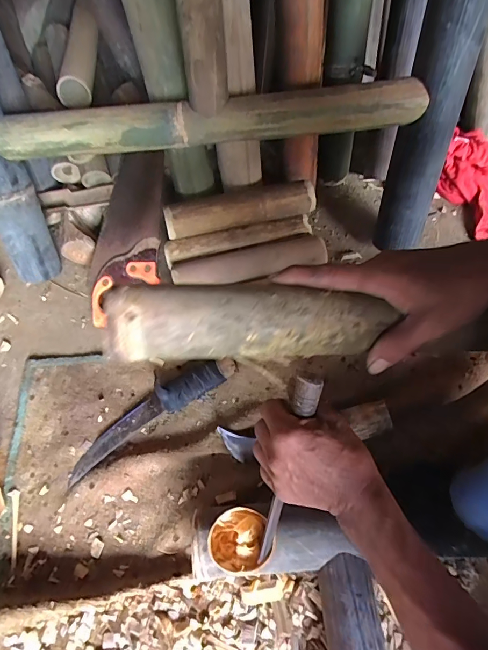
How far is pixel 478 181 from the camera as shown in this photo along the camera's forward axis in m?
0.711

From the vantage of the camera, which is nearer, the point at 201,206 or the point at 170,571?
the point at 170,571

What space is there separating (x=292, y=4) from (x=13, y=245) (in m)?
0.547

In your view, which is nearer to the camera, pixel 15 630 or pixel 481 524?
pixel 481 524

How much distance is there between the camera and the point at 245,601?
49.1 centimetres

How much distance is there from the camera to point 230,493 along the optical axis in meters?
0.531

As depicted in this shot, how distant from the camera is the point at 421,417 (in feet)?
1.881

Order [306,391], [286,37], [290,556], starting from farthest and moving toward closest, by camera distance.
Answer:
[286,37] → [290,556] → [306,391]

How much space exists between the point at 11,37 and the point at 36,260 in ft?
1.612

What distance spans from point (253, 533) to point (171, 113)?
0.560 m

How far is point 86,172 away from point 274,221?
340 millimetres

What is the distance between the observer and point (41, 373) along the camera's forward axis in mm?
620

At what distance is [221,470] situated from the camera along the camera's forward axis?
55.8cm

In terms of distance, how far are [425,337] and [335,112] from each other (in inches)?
14.37

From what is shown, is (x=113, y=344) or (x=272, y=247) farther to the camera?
(x=272, y=247)

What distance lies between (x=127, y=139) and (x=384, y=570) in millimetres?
571

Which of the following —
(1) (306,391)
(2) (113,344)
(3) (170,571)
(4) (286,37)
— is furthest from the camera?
(4) (286,37)

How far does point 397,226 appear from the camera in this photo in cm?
64.4

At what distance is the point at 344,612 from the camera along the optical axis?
431 mm

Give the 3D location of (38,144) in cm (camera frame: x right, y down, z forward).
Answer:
(-28.5, -25.0, 52.1)

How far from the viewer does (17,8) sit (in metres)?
0.793

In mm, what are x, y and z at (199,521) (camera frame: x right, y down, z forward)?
(-55, 239, 470)

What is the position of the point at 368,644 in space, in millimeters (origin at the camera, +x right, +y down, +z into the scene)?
(131, 338, 415)
